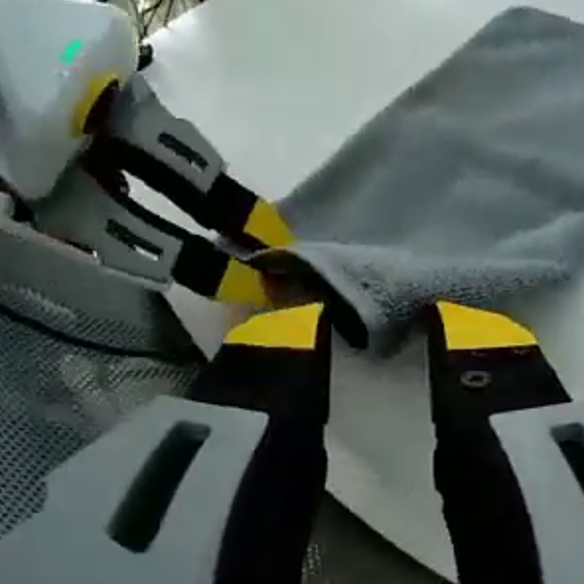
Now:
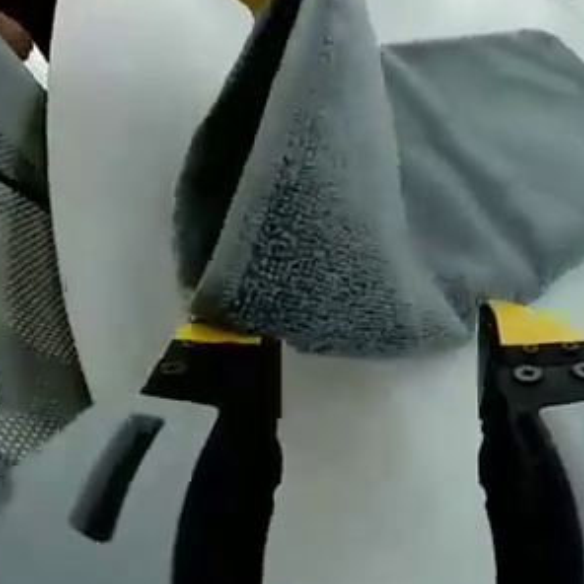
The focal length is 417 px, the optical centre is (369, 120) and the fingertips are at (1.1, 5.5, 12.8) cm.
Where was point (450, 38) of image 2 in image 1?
[442, 64]
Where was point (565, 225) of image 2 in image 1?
out of view
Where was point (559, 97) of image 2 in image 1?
[554, 58]
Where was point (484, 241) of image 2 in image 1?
[544, 215]
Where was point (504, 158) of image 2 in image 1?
[531, 140]
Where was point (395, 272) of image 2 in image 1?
[490, 269]
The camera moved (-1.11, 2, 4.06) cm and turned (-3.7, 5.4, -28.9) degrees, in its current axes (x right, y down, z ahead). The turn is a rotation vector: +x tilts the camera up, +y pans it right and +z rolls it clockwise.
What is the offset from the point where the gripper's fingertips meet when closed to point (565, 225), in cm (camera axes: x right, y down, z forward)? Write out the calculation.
Same point in image 1: out of view, so can't triangulate
Estimated depth ≈ 21.4 cm
Right of the camera ≈ 11.2 cm
Down from the camera ≈ 6.0 cm
Offset = (right, down, depth) - fingertips = (11.2, 6.0, 21.4) - (1.1, 5.5, 12.8) = (10.1, 0.5, 8.6) cm
Is that point where the fingertips would close? no
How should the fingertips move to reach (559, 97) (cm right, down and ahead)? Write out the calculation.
Same point in image 1: (554, 58)
Lens distortion: large, but it mostly cancels out here
Without the rotation = (554, 58) rotated by (3.7, -5.4, 28.9) degrees = (524, 119)
Disparity in x = 524 - 559 = -35 px
Pixels from centre = 524 - 369 = 155 px
Depth = (focal length × move right - pixels from centre × move ahead) / disparity = (417 × (-1.11) - 155 × 4.06) / (-35) = (-462.87 - 629.3) / (-35) = -1092.17 / (-35) = 31.2 cm
Right of the camera ≈ 15.3 cm
Down from the camera ≈ -1.8 cm
Offset = (right, down, depth) - fingertips = (15.3, -1.8, 31.2) - (1.1, 5.5, 12.8) = (14.2, -7.3, 18.4) cm
Is that point where the fingertips would close? no
